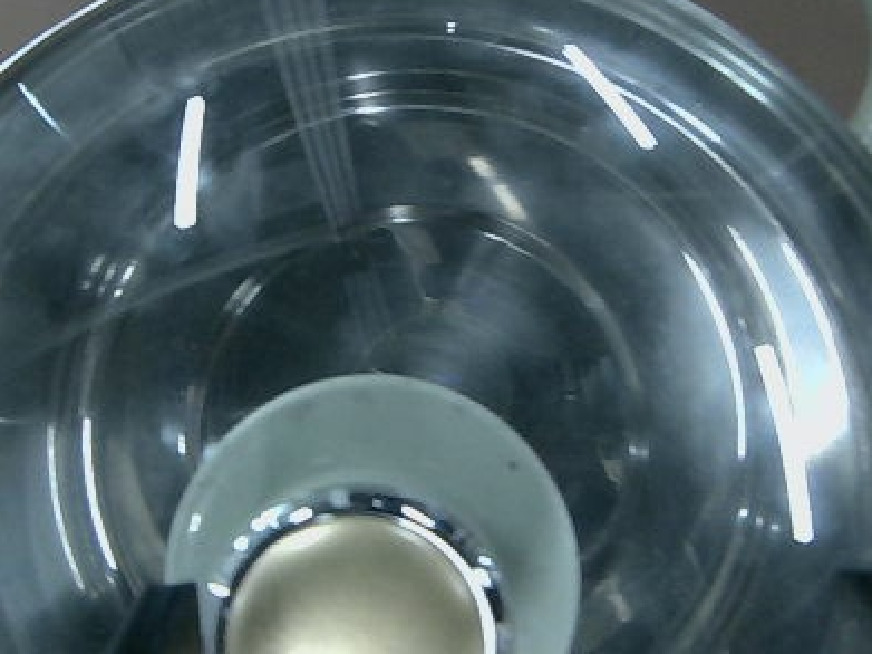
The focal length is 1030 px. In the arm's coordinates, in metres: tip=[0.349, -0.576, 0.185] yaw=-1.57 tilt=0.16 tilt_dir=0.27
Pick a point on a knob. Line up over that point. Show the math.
Knob: at (360, 630)
Going straight down, the gripper lands at: (509, 606)
Gap right in the image: about -0.021 m
Gap up in the image: about 0.001 m
Image right, in the arm's axes = (cos(yaw), sin(yaw)) = (cos(-1.57), sin(-1.57)) = (0.001, -1.000)
Image up, in the arm's axes = (-sin(yaw), cos(yaw)) = (1.000, 0.001)
Move = gap right * image right + gap up * image up = -0.021 * (0.001, -1.000) + 0.001 * (1.000, 0.001) = (0.001, 0.021) m
Goal = tip + move = (0.349, -0.576) + (0.001, 0.021) = (0.350, -0.555) m
Length of the move = sqrt(0.001^2 + 0.021^2) = 0.021 m
Lined up before moving (within 0.02 m)? 0.021 >= 0.02, so no
